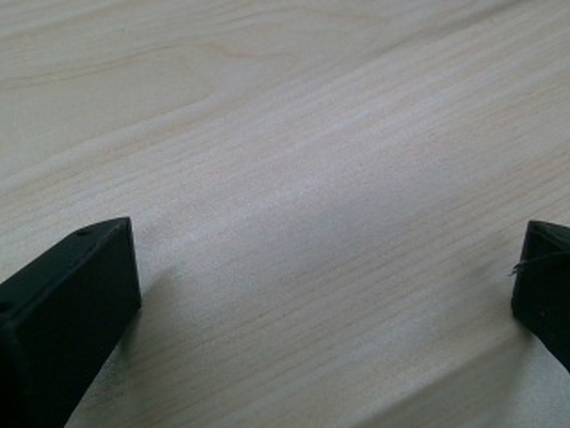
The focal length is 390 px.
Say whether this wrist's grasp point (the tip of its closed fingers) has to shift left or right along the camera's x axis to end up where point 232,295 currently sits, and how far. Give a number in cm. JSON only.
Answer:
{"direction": "left", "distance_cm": 2.5}

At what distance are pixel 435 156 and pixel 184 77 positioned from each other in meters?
0.09

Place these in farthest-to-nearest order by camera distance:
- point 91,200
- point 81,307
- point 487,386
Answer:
point 91,200 > point 487,386 > point 81,307

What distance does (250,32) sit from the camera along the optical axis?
146 millimetres

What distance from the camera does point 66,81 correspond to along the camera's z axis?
0.451 ft

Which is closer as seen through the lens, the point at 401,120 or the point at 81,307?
the point at 81,307

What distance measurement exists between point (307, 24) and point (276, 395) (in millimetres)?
129

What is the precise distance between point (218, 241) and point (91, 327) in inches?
1.79

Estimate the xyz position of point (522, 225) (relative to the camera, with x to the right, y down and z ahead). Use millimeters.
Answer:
(69, 3, 111)

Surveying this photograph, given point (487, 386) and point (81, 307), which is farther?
point (487, 386)

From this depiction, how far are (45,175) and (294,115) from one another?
0.08m

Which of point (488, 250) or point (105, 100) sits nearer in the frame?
point (488, 250)

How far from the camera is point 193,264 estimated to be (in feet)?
0.35

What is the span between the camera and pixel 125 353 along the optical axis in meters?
0.10

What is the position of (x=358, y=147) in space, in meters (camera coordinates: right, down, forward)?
(0.024, -0.021, 0.123)

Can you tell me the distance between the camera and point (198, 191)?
0.12 metres

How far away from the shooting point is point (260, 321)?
0.330 ft

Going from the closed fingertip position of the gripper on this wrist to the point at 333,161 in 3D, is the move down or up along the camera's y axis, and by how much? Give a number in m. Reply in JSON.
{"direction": "up", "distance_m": 0.024}

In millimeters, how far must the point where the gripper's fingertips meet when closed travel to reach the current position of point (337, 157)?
27

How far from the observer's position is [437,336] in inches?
3.91

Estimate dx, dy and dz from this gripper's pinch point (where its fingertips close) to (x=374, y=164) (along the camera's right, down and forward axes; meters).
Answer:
(0.017, -0.023, 0.007)

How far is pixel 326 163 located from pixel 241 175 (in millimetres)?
27

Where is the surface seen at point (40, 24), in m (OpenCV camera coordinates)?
(-0.095, -0.074, 0.151)

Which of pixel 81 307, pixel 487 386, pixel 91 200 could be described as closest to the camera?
pixel 81 307

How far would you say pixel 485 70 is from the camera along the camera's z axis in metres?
0.14

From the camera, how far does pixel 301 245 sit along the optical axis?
109 mm

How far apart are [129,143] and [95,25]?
0.06 meters
